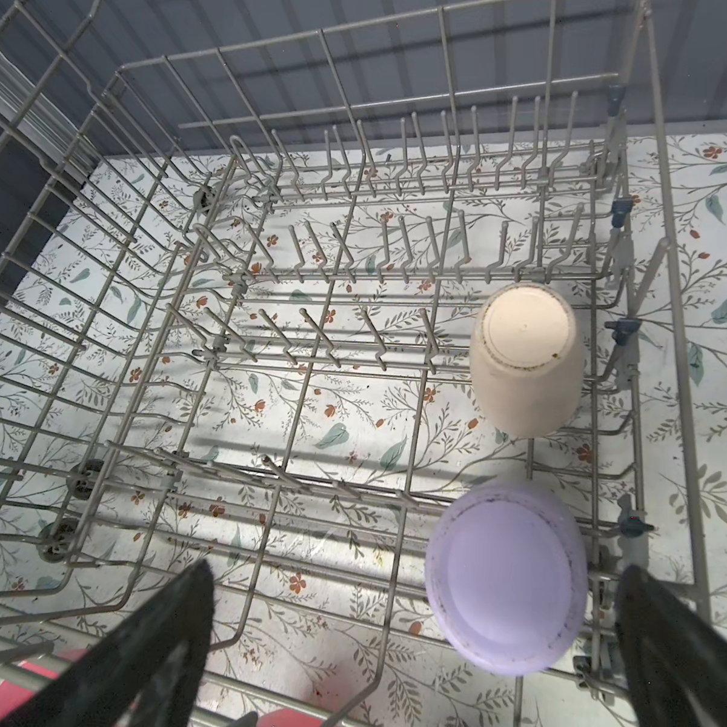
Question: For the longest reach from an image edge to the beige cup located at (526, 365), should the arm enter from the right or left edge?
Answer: Left

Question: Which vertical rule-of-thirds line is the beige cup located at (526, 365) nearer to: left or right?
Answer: Right

